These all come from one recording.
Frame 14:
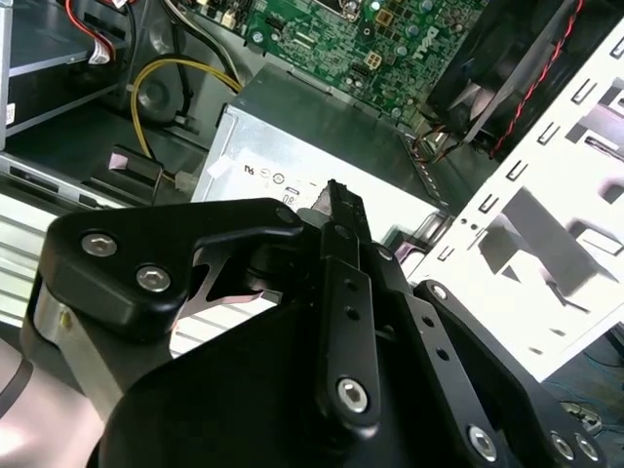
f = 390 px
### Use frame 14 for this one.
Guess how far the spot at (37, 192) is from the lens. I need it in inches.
around 8.6 inches

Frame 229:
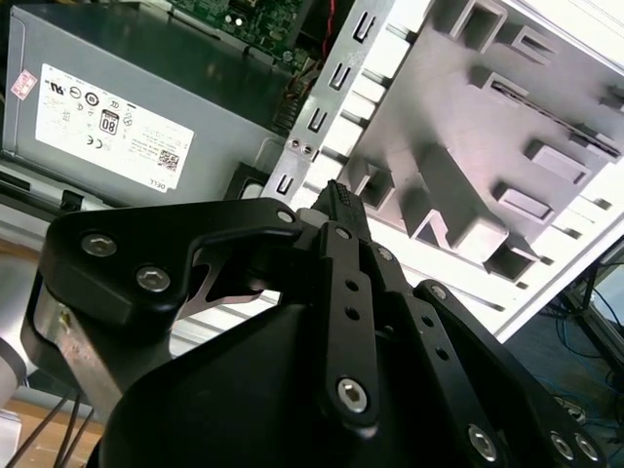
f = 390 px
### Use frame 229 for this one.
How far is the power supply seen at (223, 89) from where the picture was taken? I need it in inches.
around 8.5 inches

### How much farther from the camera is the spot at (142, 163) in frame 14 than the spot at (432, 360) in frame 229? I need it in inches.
5.6 inches

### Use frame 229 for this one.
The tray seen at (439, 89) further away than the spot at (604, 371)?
no

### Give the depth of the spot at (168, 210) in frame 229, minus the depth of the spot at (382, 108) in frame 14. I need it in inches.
-9.4 inches

